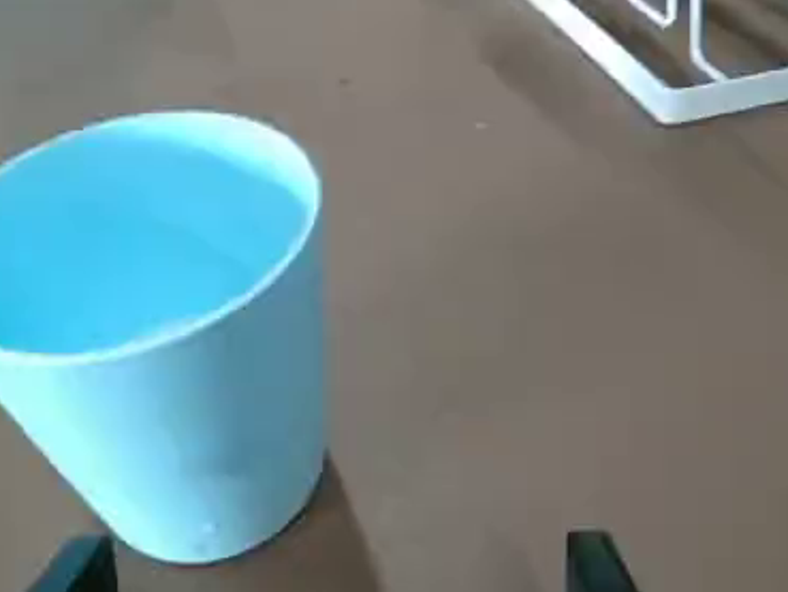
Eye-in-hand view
Seen from the camera, the blue cup lies at a depth of twenty centimetres.
The left/right displacement of the blue cup relative to the tool tip is six centimetres to the left.
To face the blue cup head-on, the arm should shift in its camera frame up.
